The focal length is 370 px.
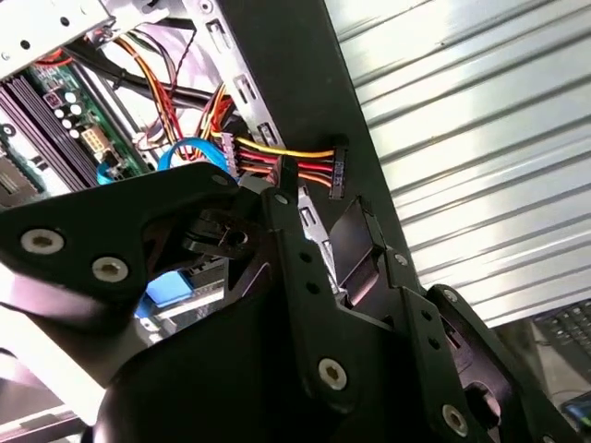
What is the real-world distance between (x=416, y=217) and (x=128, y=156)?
0.987 feet

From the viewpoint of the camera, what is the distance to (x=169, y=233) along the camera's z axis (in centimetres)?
9.6

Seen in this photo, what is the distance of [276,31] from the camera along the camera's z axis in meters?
0.140

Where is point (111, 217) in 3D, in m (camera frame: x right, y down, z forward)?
(-0.039, -0.001, 0.078)

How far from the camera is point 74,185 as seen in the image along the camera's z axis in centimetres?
33.8

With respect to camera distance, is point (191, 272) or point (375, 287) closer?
point (375, 287)

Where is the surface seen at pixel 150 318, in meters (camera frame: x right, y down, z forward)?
(-0.095, 0.066, 0.241)

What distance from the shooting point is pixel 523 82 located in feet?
1.075

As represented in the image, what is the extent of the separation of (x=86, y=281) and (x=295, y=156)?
0.367ft

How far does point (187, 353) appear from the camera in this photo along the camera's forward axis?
0.063 m

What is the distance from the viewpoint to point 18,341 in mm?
65

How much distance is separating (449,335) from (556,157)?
0.353 metres

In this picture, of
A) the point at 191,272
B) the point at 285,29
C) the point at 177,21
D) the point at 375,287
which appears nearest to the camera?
the point at 375,287

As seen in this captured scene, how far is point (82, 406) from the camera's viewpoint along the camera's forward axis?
2.45 inches

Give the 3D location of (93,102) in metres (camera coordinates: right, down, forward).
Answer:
(-0.171, -0.100, 0.309)

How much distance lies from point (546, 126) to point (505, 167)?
0.051 metres

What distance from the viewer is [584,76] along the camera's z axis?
32.6cm

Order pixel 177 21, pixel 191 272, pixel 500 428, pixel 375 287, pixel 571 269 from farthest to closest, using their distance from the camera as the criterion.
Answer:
pixel 571 269, pixel 177 21, pixel 191 272, pixel 375 287, pixel 500 428

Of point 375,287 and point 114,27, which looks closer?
point 375,287

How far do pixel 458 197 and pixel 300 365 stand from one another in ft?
1.230

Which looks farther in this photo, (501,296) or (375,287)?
(501,296)

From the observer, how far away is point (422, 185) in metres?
0.384
